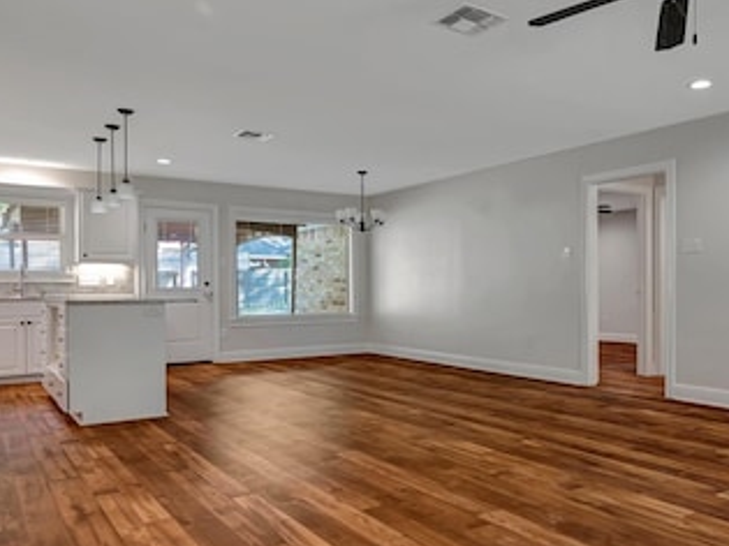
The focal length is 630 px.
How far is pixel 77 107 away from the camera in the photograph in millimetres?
5603

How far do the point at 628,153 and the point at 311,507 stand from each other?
15.0ft

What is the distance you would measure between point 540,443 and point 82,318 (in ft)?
12.1

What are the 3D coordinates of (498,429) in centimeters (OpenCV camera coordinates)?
(101, 115, 450)

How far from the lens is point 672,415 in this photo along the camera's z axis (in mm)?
4723

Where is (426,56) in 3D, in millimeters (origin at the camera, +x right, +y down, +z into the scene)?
(430, -1364, 4052)

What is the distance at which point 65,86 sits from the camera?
5.05m

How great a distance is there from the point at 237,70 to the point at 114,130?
7.70 ft

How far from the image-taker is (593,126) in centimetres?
555

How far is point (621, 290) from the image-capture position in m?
10.5

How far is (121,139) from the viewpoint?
6762 millimetres

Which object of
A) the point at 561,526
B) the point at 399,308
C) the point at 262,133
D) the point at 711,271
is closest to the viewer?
the point at 561,526

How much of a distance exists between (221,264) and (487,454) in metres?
6.08

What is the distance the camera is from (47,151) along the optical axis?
7358mm

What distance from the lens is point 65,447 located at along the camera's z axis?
4.57 m

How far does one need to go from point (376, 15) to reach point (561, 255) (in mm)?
3879

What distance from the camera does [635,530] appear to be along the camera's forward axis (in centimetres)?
251

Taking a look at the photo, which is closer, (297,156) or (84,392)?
(84,392)

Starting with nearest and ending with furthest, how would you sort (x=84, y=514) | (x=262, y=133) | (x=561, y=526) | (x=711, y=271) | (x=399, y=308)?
1. (x=561, y=526)
2. (x=84, y=514)
3. (x=711, y=271)
4. (x=262, y=133)
5. (x=399, y=308)

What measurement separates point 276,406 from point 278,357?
3.75 m

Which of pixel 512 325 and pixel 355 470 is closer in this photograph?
pixel 355 470

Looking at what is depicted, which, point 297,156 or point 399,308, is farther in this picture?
point 399,308

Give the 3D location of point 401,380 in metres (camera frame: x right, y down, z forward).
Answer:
(0.46, 1.20, 7.02)
